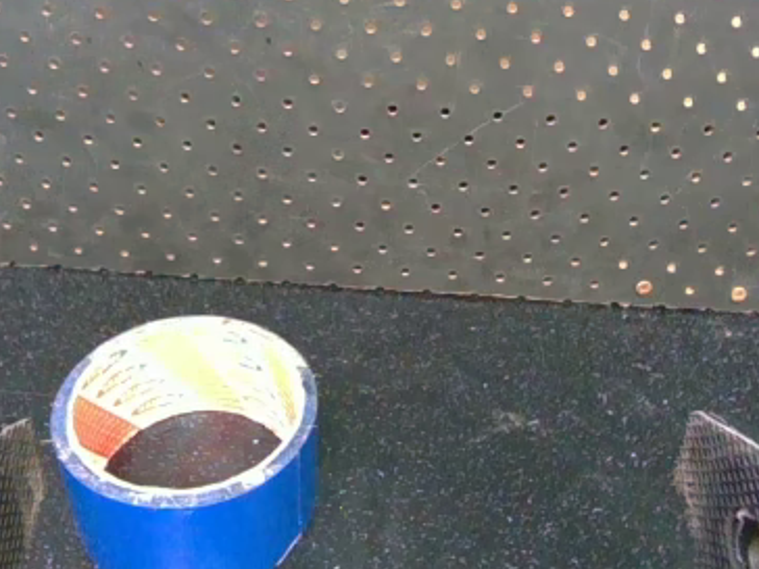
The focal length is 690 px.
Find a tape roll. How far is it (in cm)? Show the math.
Location: (213, 532)
Opposite edges: (55, 450), (315, 450)
Size in the image = 315 − 55 = 260 px
Actual size ≈ 8.6 cm
Depth = focal length × actual size ÷ size in the image = 690 × 8.6 ÷ 260 = 22.8 cm
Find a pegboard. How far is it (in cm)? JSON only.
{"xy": [595, 67], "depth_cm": 32.3}
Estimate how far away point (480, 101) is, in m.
0.33
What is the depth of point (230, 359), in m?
0.28
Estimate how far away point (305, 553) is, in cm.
24.5
